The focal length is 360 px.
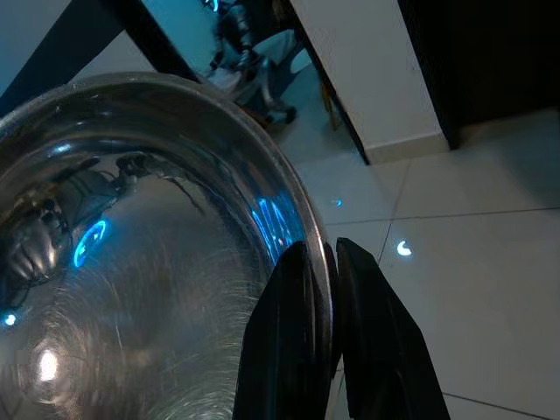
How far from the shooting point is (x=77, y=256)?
0.477 ft

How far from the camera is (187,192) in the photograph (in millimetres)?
132

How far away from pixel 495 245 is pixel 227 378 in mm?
983

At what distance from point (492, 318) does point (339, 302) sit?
91.1 cm

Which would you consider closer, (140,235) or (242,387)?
(242,387)

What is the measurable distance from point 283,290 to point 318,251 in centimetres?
1.5

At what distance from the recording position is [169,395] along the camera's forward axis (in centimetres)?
11.6

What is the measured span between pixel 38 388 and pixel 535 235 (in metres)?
1.037

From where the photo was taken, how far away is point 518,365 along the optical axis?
777 mm

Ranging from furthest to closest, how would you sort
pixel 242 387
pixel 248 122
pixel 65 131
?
pixel 65 131, pixel 248 122, pixel 242 387

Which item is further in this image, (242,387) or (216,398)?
(216,398)

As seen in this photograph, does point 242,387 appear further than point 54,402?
No

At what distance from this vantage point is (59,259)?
0.147m

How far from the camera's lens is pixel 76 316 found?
0.454 ft

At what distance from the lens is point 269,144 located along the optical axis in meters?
0.099

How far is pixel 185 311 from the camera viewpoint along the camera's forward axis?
12.3 centimetres

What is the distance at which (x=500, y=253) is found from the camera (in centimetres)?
89.3

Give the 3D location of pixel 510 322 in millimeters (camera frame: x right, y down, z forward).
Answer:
(525, 266, 807)

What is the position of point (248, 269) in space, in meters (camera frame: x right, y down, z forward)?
(-0.011, 0.021, 0.119)

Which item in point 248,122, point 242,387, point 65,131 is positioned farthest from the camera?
point 65,131

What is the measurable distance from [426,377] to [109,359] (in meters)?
0.111

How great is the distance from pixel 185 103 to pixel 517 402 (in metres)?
0.950

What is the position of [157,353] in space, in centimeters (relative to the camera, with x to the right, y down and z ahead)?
(-4.2, 5.1, 12.2)
